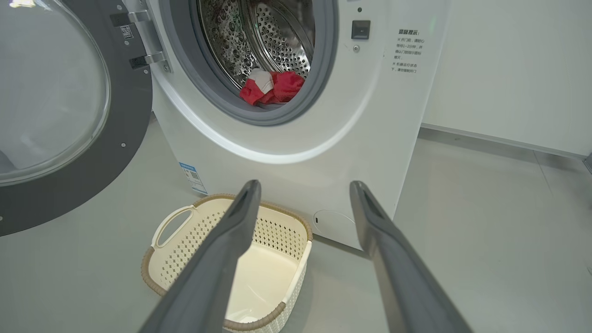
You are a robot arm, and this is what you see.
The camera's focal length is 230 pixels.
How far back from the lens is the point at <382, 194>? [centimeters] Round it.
39 centimeters
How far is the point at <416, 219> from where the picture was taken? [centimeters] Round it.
60 centimeters
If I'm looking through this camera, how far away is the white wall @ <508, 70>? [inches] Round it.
25 inches
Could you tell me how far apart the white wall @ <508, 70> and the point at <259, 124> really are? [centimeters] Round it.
76 centimeters
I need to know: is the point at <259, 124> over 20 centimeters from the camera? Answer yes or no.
yes
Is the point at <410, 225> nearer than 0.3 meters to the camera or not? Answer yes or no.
no
